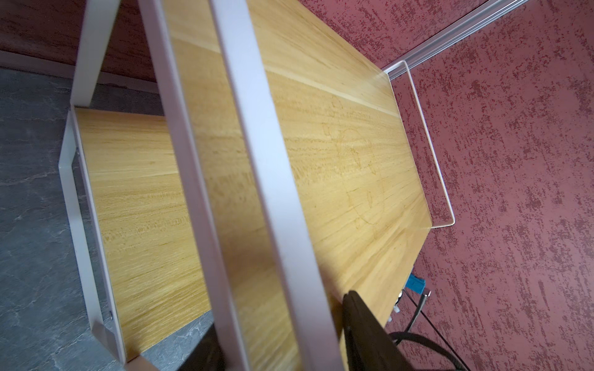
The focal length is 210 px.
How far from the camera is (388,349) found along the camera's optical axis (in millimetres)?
62

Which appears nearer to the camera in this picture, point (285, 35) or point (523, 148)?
point (285, 35)

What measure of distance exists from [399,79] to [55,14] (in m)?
0.716

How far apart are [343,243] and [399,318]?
785 millimetres

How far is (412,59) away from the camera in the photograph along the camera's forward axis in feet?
1.900

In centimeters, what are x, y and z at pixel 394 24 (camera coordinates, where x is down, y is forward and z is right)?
(-32.1, 44.6, 21.4)

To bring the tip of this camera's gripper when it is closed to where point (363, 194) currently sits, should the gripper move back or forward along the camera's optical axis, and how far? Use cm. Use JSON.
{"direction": "forward", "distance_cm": 4.0}

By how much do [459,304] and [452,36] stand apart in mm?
673

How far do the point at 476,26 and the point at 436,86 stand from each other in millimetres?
133

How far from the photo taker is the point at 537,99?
1.497ft

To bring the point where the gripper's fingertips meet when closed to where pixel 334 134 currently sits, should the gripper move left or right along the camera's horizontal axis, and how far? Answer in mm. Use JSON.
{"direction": "right", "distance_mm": 24}

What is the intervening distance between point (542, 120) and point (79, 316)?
0.880 meters

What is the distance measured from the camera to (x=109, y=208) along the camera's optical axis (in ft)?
0.578

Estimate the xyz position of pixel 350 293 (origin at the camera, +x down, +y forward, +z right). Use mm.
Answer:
(44, 90, 24)

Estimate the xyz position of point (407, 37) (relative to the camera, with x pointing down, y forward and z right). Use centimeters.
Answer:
(-33.6, 50.8, 27.6)

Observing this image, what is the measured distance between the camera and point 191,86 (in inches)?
2.44

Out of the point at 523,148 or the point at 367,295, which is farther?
the point at 523,148

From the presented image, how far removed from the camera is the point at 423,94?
23.20 inches

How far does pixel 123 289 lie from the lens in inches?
6.71

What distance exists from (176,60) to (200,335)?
1.338 ft

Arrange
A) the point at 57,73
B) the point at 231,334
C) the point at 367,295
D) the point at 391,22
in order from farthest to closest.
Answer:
the point at 391,22 > the point at 57,73 > the point at 367,295 > the point at 231,334

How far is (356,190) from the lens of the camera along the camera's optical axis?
130mm

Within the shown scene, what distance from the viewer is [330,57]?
151 millimetres

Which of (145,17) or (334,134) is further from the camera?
(334,134)

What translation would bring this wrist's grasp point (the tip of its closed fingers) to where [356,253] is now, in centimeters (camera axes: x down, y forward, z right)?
(-1.6, 1.6, 3.3)

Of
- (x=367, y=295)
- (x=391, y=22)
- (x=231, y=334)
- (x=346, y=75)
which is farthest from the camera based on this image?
(x=391, y=22)

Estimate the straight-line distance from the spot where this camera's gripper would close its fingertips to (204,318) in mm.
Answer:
341
